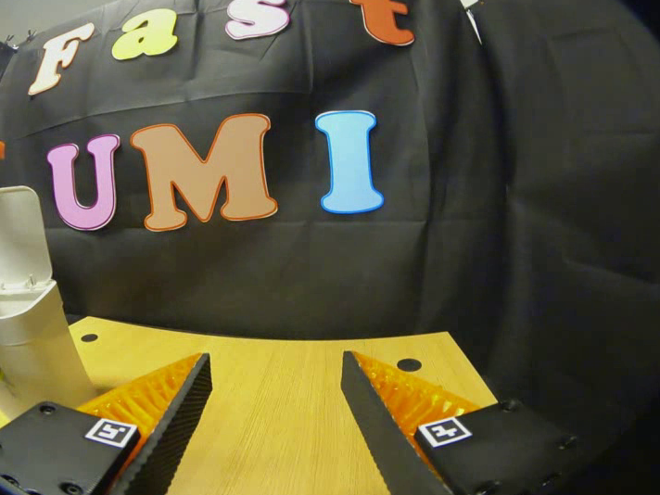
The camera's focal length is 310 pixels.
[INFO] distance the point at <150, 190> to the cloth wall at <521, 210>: 0.971 meters
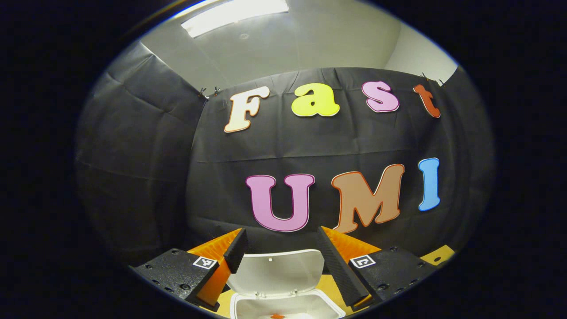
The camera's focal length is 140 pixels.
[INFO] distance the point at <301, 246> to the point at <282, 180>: 0.418 meters
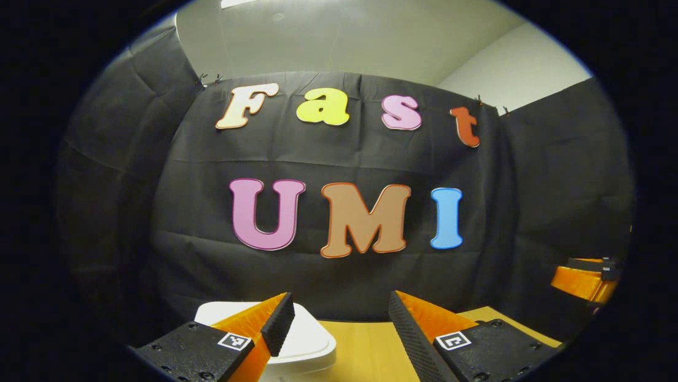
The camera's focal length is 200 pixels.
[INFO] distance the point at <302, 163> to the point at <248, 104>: 0.474 meters
